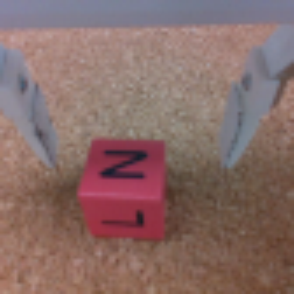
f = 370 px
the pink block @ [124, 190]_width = 3.3 cm.
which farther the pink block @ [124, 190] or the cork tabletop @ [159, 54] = The cork tabletop.
